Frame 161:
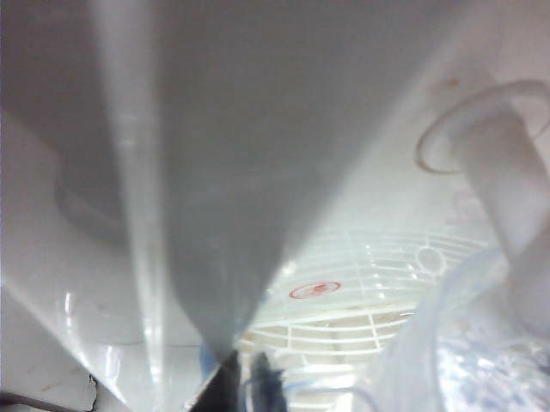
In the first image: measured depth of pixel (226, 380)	83 millimetres
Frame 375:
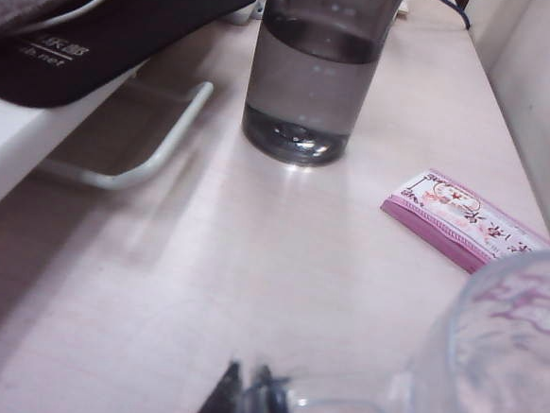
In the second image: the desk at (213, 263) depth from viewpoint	192 millimetres
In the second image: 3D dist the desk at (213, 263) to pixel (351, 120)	126 millimetres
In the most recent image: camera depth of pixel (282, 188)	241 millimetres
